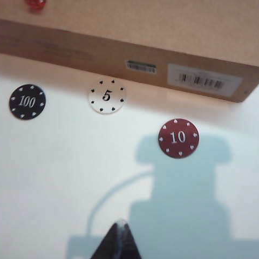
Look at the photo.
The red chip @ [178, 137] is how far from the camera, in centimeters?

That's 23.4 centimeters.

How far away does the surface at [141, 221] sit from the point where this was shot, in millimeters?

Somewhere near 224 millimeters.

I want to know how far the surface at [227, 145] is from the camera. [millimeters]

Estimated at 227 millimeters.

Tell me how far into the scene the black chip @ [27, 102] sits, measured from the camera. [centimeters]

That's 26.1 centimeters.

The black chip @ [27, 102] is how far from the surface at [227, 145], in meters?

Estimated: 0.204 meters.

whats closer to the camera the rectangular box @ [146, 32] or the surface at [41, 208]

I'd say the rectangular box @ [146, 32].

